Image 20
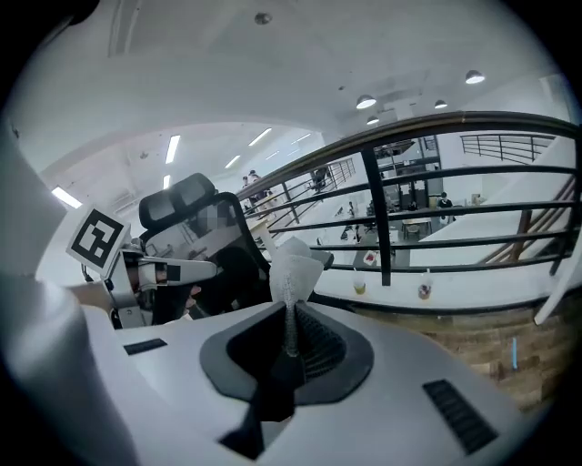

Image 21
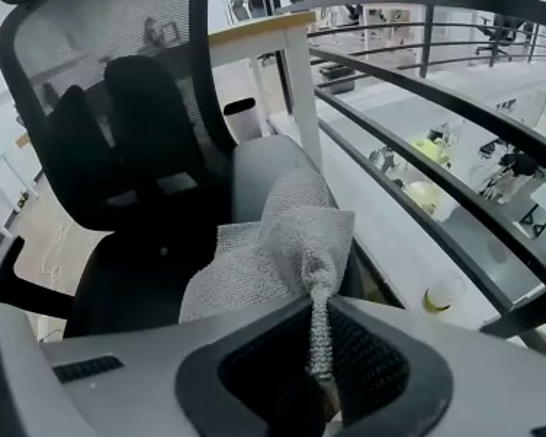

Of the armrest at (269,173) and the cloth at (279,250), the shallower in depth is the cloth.
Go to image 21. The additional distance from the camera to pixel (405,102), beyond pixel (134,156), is 82.3 centimetres.
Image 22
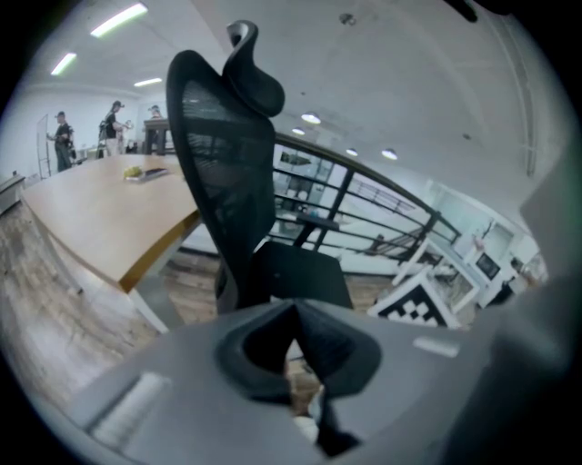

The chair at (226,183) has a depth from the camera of 23.1 centimetres.
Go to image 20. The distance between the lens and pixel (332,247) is 86.5 centimetres.
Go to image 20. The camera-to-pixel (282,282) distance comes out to 11.5 centimetres.
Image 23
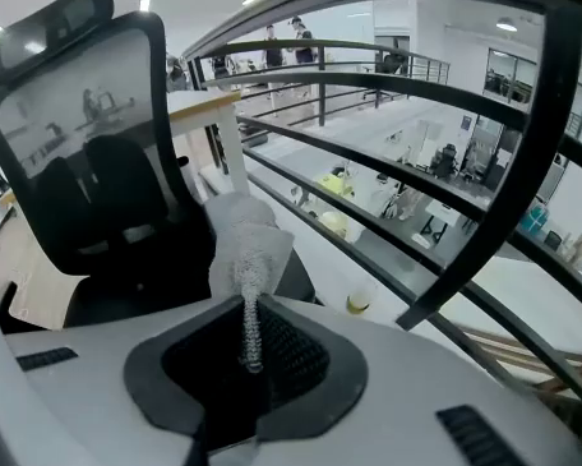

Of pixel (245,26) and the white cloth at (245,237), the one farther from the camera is pixel (245,26).
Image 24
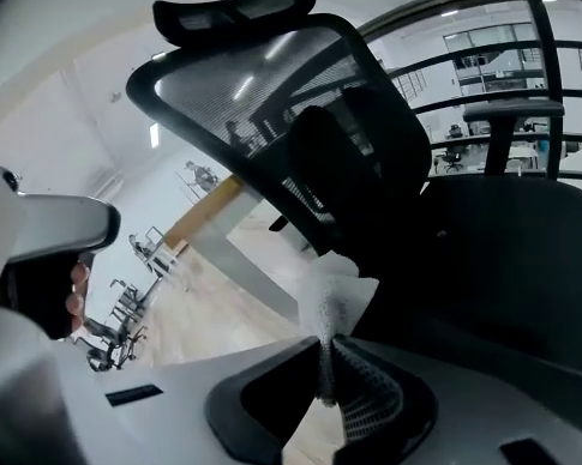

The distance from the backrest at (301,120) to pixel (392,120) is 22.0 centimetres.
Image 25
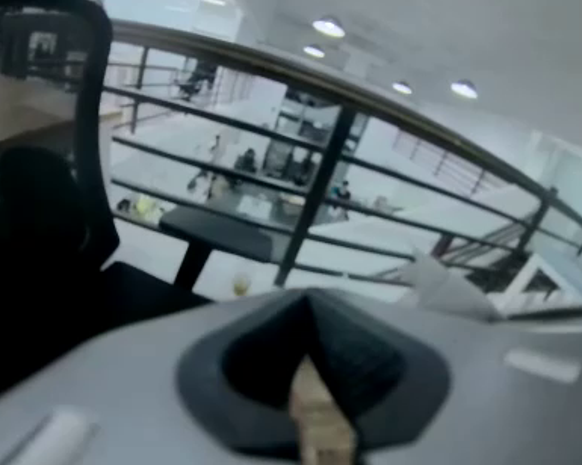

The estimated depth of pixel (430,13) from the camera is 209.1 centimetres.
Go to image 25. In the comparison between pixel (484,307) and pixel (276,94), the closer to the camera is pixel (484,307).
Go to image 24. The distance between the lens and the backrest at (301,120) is 26.6 centimetres.
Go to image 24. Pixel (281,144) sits 25.7 centimetres from the camera.
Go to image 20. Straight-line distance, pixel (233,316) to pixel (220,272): 56.7 centimetres.
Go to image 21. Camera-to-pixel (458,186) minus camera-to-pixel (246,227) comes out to 17.2 centimetres.
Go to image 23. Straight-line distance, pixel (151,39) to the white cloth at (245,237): 44.1 centimetres.
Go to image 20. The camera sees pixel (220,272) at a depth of 55.2 centimetres.
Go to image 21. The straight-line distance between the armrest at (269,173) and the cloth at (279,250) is 8.0 centimetres.
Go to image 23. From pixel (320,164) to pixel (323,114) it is 55.8 centimetres.
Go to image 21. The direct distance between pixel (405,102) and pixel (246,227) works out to 162.3 centimetres.
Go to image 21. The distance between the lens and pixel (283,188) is 15.2 centimetres.
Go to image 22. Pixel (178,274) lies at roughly 82.2 centimetres from the camera.
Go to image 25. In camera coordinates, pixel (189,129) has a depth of 248.1 centimetres.
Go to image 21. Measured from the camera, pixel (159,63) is 28.8 centimetres away.
